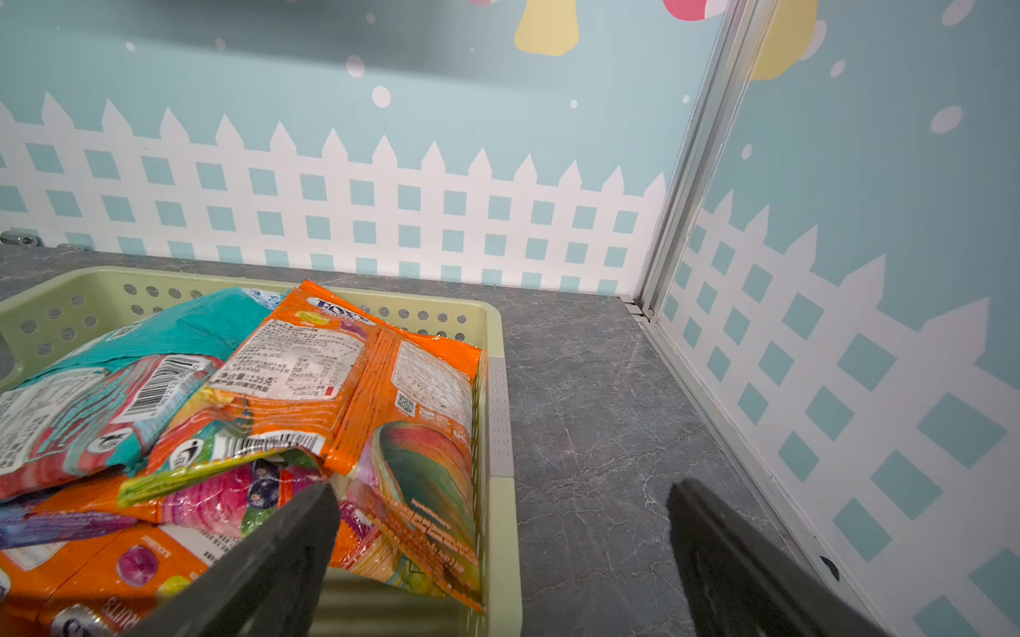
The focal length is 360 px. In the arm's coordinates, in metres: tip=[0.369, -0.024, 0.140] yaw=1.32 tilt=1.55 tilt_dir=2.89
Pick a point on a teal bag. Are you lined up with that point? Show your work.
Teal bag: at (181, 332)
Where the gripper would land if lowered vertically: (489, 610)
Error right in the picture ≈ -0.166 m
Error up in the picture ≈ 0.095 m
Picture right, in the arm's axes = (cos(yaw), sin(yaw)) = (cos(1.32), sin(1.32)) = (0.248, 0.969)
Picture up, in the arm's axes = (-sin(yaw), cos(yaw)) = (-0.969, 0.248)
Move = error right * picture right + error up * picture up = -0.166 * (0.248, 0.969) + 0.095 * (-0.969, 0.248) = (-0.133, -0.137) m
Target = tip + move = (0.369, -0.024) + (-0.133, -0.137) = (0.236, -0.161) m
Distance to move = sqrt((-0.133)^2 + (-0.137)^2) = 0.191 m
Lined up (within 0.02 m)? 0.191 >= 0.02, so no
